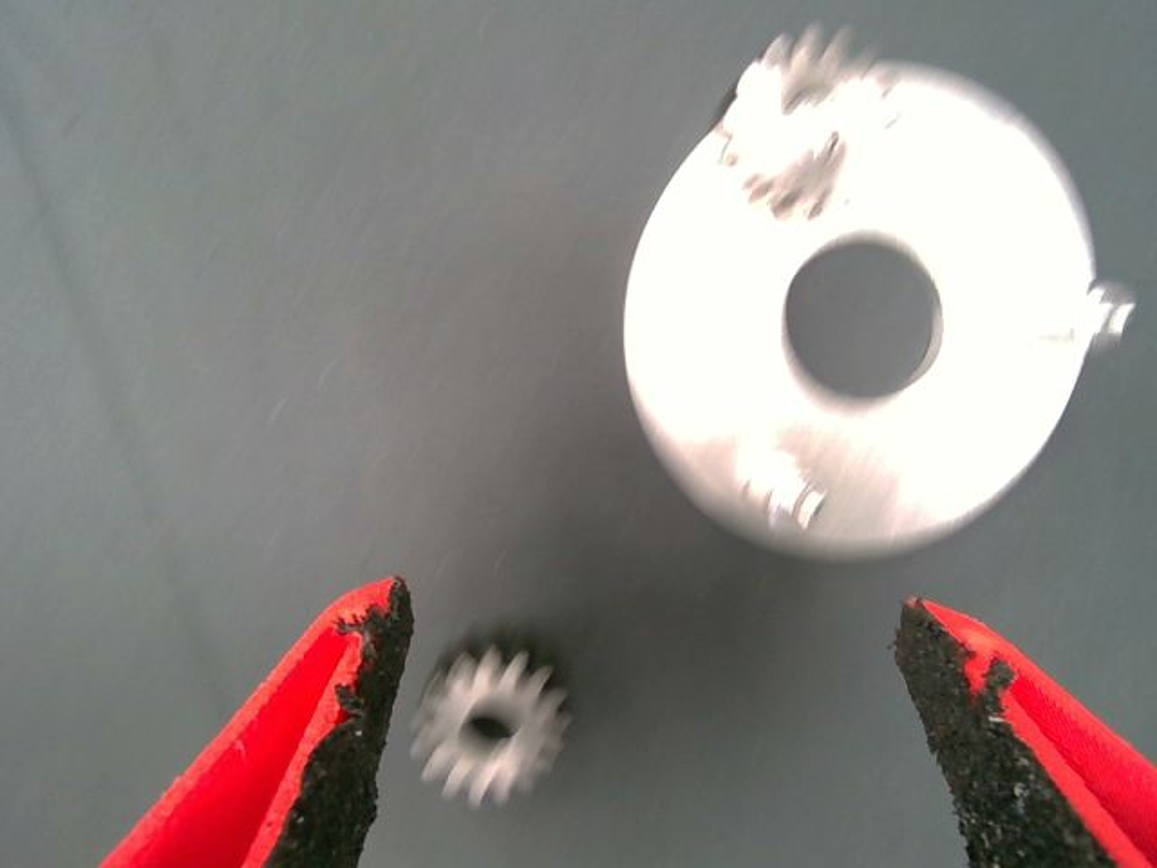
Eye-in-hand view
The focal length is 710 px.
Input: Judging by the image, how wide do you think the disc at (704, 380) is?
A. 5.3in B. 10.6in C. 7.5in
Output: A
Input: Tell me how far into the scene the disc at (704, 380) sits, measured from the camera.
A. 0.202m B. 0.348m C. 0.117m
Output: A
